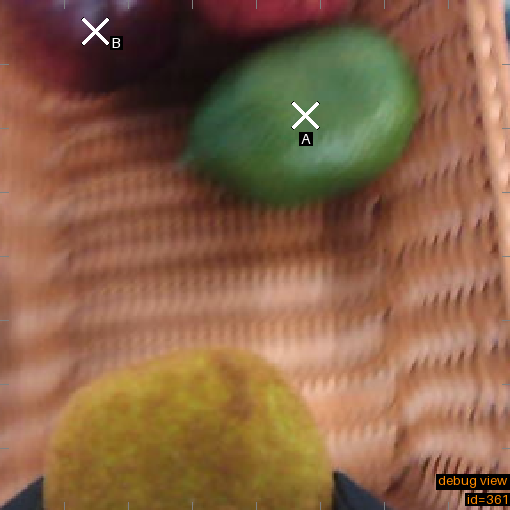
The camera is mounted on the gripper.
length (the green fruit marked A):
8.3 cm
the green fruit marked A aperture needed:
5.7 cm
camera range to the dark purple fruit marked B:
22.5 cm
